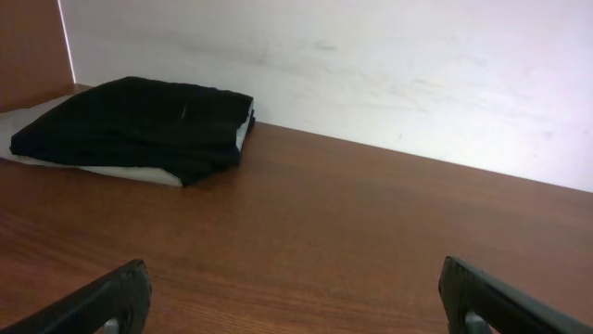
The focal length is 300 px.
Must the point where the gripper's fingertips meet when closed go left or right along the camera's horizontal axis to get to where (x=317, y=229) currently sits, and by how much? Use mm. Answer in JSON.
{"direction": "right", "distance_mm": 25}

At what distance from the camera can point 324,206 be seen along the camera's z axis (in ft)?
1.360

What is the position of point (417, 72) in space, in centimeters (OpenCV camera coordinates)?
(21.9, -17.3, 54.7)

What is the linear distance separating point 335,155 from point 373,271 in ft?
0.873

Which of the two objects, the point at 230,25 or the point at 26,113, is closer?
the point at 26,113

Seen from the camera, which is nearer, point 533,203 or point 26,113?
point 26,113

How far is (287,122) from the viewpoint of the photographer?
0.631m

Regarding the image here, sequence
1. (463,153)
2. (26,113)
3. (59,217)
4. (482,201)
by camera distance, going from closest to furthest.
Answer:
(59,217) < (26,113) < (482,201) < (463,153)

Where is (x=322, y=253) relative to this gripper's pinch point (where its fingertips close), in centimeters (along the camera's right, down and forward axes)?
(2.9, 6.3, 24.2)

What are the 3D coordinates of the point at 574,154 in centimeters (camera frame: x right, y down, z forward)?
(53.9, -2.5, 57.8)

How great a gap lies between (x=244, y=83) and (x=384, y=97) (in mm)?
277

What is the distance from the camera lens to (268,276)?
0.981 feet

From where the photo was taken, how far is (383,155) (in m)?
0.593

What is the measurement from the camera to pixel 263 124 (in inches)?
24.41

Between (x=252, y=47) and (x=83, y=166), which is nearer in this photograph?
(x=83, y=166)

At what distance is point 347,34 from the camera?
53.3 centimetres

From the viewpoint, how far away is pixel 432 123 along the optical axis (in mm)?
589

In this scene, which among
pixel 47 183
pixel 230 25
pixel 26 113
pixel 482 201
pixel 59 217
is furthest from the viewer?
pixel 230 25

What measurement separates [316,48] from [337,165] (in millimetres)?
219

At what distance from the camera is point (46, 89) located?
0.601 metres

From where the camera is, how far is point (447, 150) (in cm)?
61.1

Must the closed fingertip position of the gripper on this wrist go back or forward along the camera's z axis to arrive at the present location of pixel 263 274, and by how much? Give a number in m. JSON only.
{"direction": "forward", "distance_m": 0.205}

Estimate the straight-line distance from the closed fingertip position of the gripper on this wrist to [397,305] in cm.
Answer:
24.5

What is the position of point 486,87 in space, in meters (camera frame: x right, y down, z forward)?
(0.344, -0.145, 0.542)

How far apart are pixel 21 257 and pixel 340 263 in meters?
0.304

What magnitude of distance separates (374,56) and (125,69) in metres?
0.508

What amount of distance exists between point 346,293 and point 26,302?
272mm
